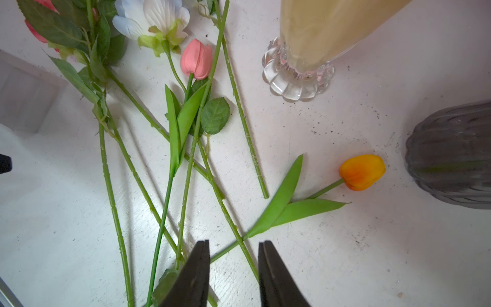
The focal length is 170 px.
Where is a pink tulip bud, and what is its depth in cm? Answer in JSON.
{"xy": [197, 60], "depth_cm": 21.0}
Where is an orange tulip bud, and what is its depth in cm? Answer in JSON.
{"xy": [363, 171], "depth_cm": 18.9}
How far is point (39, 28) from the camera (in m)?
0.183
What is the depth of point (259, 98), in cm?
23.3
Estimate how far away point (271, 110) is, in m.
0.231
